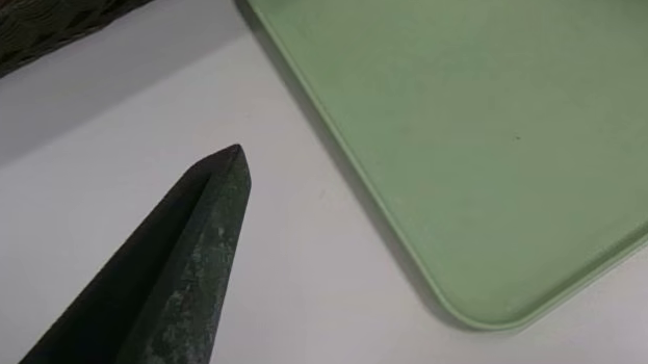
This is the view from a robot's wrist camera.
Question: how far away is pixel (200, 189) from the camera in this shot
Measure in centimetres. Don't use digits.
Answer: Twelve centimetres

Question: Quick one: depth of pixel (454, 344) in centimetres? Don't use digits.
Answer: Thirty-four centimetres

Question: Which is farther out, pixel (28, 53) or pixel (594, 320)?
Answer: Pixel (28, 53)

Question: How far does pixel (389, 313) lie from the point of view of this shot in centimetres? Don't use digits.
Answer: Thirty-five centimetres

